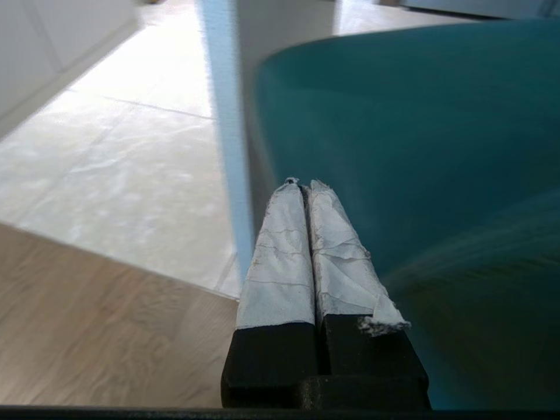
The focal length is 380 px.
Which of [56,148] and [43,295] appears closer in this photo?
[43,295]

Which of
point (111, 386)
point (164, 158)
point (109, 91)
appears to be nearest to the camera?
point (111, 386)

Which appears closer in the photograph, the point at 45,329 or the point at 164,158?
the point at 45,329

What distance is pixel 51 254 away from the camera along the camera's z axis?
95.7 cm

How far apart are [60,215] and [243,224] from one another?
652 millimetres

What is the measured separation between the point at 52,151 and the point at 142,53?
64.9 centimetres

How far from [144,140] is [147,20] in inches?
36.19

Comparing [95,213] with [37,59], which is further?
[37,59]

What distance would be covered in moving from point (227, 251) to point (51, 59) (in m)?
1.03

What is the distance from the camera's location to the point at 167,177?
3.743 feet

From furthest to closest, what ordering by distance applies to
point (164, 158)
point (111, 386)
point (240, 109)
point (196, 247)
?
point (164, 158) > point (196, 247) > point (111, 386) > point (240, 109)

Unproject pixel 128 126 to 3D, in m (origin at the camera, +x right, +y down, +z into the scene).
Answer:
(-0.522, -0.286, 1.297)

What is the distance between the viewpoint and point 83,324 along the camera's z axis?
0.83 metres

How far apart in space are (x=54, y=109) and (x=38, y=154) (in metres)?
0.25

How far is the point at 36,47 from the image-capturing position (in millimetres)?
1290

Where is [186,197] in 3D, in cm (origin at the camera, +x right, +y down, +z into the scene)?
(-26.8, -3.5, 108.8)

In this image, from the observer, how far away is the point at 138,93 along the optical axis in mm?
1426

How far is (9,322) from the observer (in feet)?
2.75

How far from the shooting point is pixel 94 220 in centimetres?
102.5

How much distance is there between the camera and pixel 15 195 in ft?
3.58

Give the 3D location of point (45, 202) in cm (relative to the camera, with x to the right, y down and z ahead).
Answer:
(-67.4, -2.1, 107.0)

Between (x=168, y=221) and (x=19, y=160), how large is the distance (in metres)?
0.58

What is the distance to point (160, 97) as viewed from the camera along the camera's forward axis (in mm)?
1411
